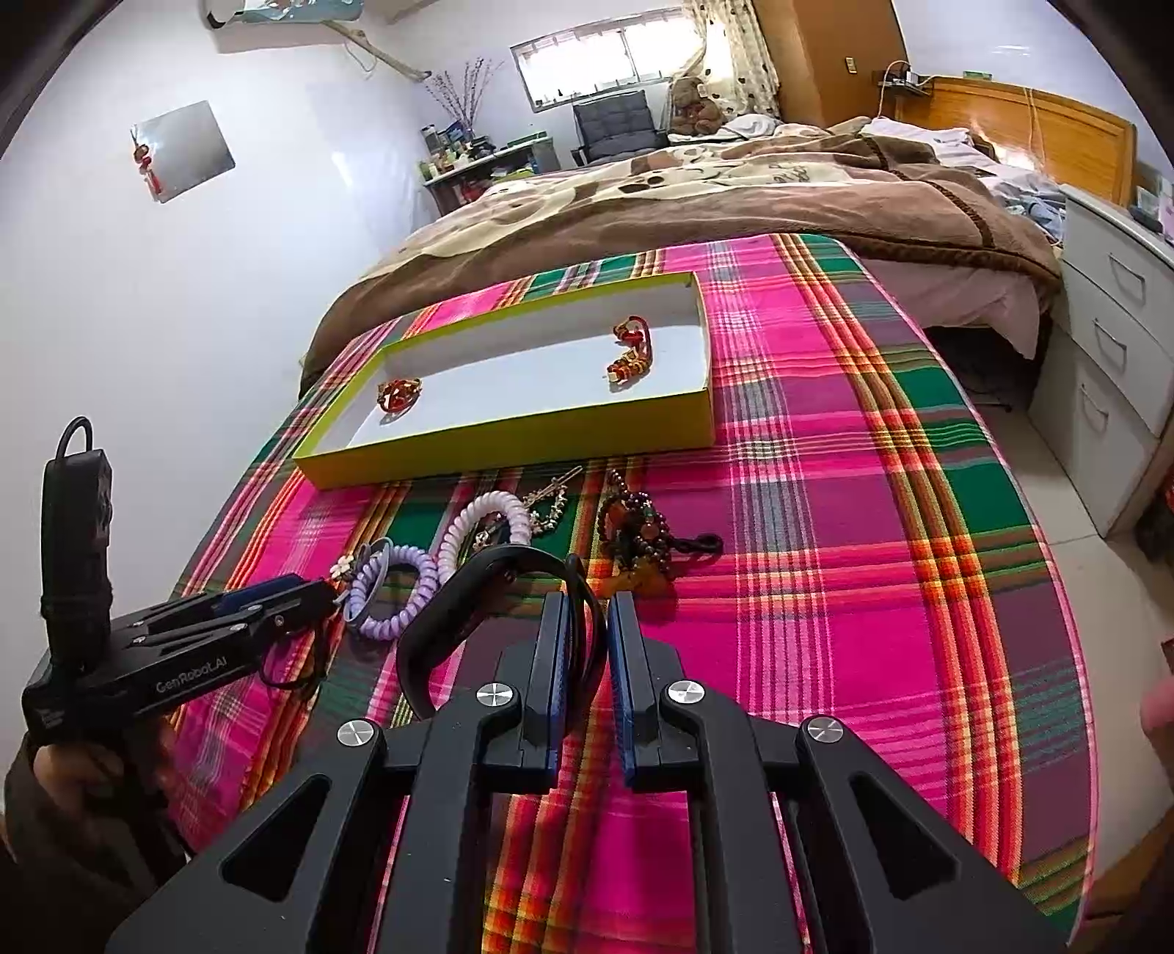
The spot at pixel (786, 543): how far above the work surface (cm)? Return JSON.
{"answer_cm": 0.0}
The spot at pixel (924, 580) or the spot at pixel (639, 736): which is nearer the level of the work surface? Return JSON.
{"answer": "spot at pixel (924, 580)"}
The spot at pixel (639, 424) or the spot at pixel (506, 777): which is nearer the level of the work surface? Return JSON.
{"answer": "spot at pixel (639, 424)"}
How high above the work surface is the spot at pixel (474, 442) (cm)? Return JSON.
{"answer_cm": 2.2}
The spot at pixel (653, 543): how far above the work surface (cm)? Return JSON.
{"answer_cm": 1.9}
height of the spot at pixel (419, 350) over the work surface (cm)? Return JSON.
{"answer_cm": 1.9}
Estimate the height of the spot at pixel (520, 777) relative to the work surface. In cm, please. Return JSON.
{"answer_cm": 7.8}
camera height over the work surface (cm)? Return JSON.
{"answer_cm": 14.8}
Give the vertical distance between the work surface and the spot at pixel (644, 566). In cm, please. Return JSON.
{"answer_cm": 1.5}
